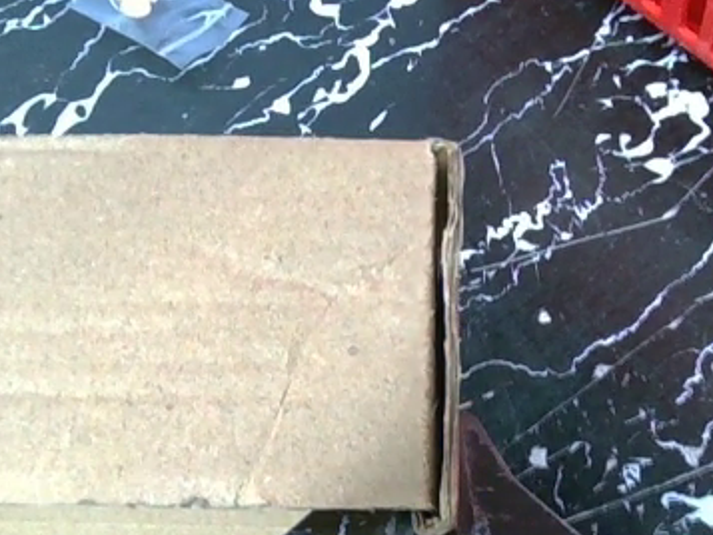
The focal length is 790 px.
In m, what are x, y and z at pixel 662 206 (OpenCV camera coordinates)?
(0.110, -0.022, 0.274)

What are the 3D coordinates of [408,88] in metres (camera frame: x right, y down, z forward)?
(0.021, -0.070, 0.313)

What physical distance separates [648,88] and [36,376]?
262mm

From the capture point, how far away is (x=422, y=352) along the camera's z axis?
93mm

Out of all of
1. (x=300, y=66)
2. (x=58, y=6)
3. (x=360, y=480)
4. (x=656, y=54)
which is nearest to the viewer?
(x=360, y=480)

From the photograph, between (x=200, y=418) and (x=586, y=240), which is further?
(x=586, y=240)

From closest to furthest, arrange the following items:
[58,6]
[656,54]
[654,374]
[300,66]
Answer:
[654,374]
[656,54]
[300,66]
[58,6]

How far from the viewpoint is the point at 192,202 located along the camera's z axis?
10.5 cm

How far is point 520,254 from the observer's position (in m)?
0.28

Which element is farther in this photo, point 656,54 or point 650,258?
point 656,54

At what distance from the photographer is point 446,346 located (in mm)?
96

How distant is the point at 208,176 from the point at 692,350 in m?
0.20

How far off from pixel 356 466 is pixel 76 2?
0.32 meters

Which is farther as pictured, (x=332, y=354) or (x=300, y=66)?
(x=300, y=66)

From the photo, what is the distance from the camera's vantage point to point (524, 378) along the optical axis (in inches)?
10.10

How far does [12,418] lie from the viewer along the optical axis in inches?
3.71

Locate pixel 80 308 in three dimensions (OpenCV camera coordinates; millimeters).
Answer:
(-33, 5, 99)

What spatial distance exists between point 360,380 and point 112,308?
0.104 ft

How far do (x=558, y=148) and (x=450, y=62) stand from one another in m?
0.06

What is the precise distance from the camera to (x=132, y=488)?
3.54 inches

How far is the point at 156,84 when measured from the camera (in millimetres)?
333

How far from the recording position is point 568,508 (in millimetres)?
236

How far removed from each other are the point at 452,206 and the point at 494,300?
0.564 feet
